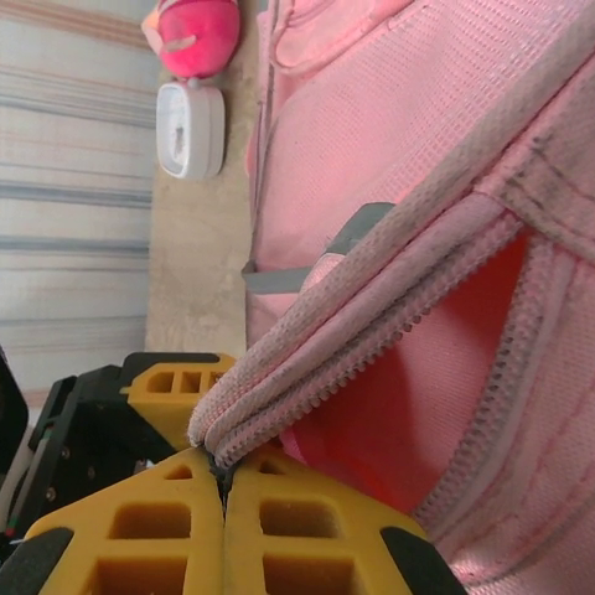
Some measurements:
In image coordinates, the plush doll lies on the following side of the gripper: left.
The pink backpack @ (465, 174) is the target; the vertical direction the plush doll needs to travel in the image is down.
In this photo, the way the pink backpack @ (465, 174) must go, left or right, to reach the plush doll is left.
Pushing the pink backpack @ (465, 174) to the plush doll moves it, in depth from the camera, farther
